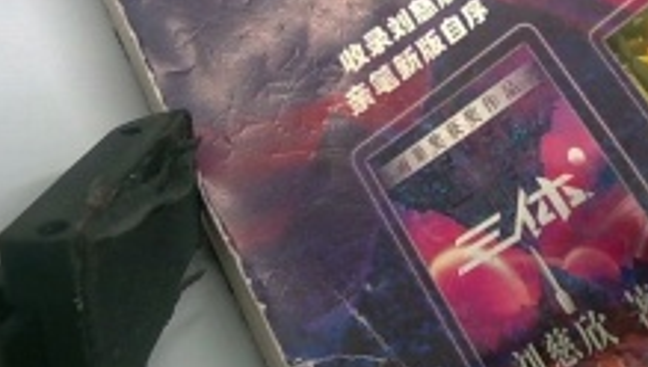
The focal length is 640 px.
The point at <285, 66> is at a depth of 10.9 cm.
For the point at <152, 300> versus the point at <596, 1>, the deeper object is the point at <596, 1>.
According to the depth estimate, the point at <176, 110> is 9.7 cm from the camera.
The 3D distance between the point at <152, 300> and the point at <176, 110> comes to 2.9 cm.
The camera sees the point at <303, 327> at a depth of 9.2 cm.
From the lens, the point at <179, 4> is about 11.7 cm away.
